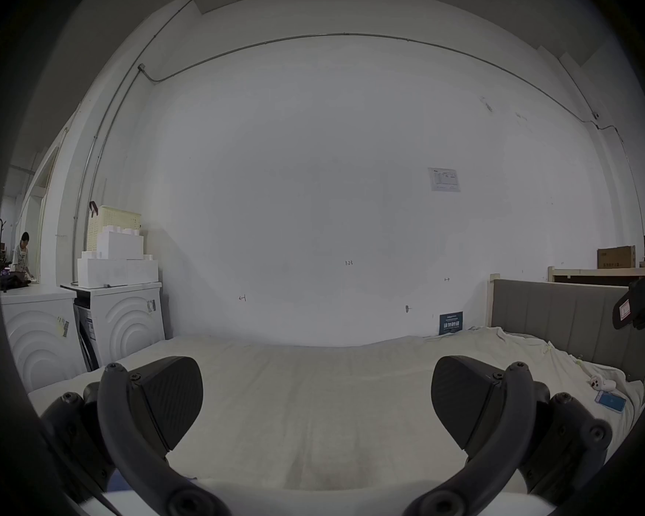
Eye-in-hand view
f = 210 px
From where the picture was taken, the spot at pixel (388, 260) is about 117.2cm away.
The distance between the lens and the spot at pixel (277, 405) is 54.6cm.
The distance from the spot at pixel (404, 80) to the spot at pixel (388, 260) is 147.3cm.
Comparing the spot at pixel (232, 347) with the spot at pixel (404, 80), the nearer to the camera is the spot at pixel (232, 347).
